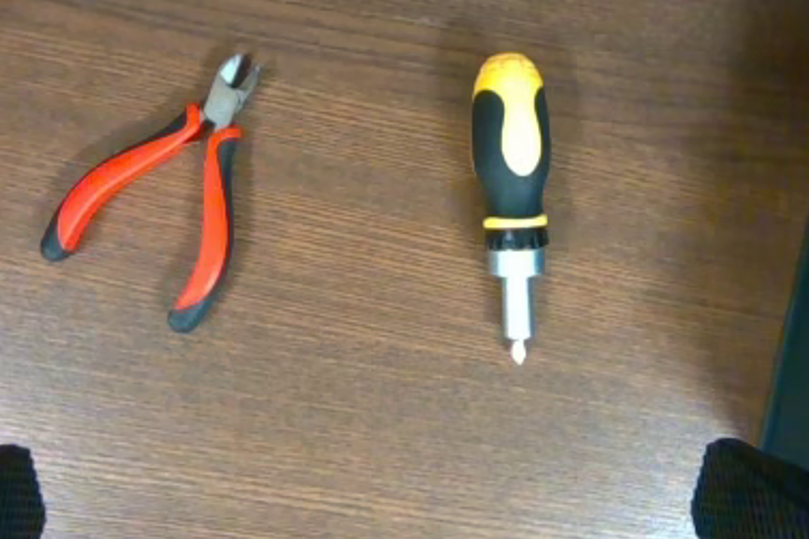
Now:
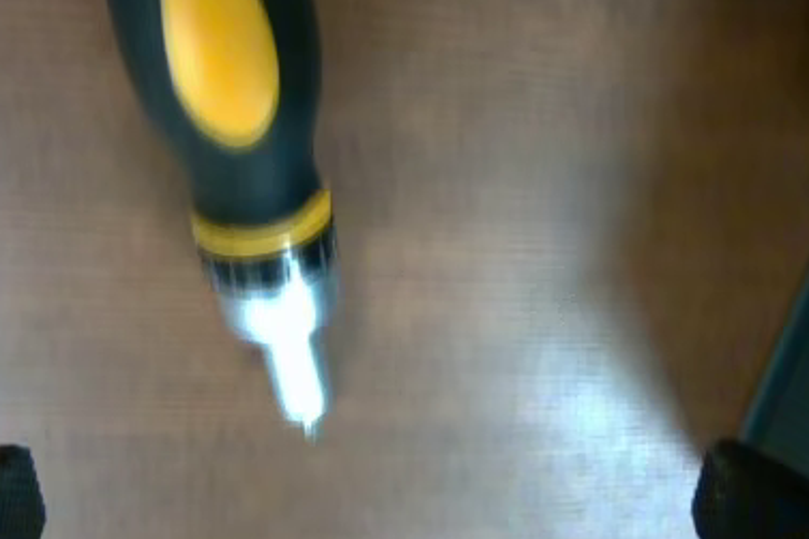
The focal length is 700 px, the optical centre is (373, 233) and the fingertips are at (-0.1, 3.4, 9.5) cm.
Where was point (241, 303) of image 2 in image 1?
[498, 253]
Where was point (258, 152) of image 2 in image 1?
[527, 181]
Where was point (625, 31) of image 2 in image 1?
[676, 172]
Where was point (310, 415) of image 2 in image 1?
[520, 337]
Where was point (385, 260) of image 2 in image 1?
[559, 269]
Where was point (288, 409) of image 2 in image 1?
[510, 334]
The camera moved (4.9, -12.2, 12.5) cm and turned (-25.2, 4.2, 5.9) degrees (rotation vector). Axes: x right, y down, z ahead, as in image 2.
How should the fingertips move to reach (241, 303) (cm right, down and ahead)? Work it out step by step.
Match in image 1: (498, 253)
Lens distortion: small
With the camera's turn undone = (498, 253) rotated by (25.2, -4.2, -5.9) degrees = (439, -82)
Parallax in y = -82 - 303 = -385 px
Pixels from centre = -82 - 233 = -315 px
Depth = (focal length · move down - pixels from centre · move ahead) / parallax = (700 · (-12.2) - (-315) · 12.5) / (-385) = (-8540 - (-3937.5)) / (-385) = -4602.5 / (-385) = 12.0 cm
Right of the camera = (x - centre x) · depth / focal length = (241 - 373) · 12.0 / 700 = -2.3 cm
Down from the camera = (y - centre y) · depth / focal length = (303 - 233) · 12.0 / 700 = 1.2 cm
Offset = (right, down, depth) - fingertips = (-2.3, 1.2, 12.0) - (-0.1, 3.4, 9.5) = (-2.2, -2.2, 2.5) cm
Between the fingers? no
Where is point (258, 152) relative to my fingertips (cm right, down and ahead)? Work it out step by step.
Match in image 1: (527, 181)
Lens distortion: small
With the camera's turn undone = (527, 181) rotated by (25.2, -4.2, -5.9) degrees = (468, -175)
Parallax in y = -175 - 152 = -327 px
Pixels from centre = -175 - 233 = -408 px
Depth = (focal length · move down - pixels from centre · move ahead) / parallax = (700 · (-12.2) - (-408) · 12.5) / (-327) = (-8540 - (-5100)) / (-327) = -3440 / (-327) = 10.5 cm
Right of the camera = (x - centre x) · depth / focal length = (258 - 373) · 10.5 / 700 = -1.7 cm
Down from the camera = (y - centre y) · depth / focal length = (152 - 233) · 10.5 / 700 = -1.2 cm
Offset = (right, down, depth) - fingertips = (-1.7, -1.2, 10.5) - (-0.1, 3.4, 9.5) = (-1.6, -4.6, 1.0) cm
Between the fingers? no
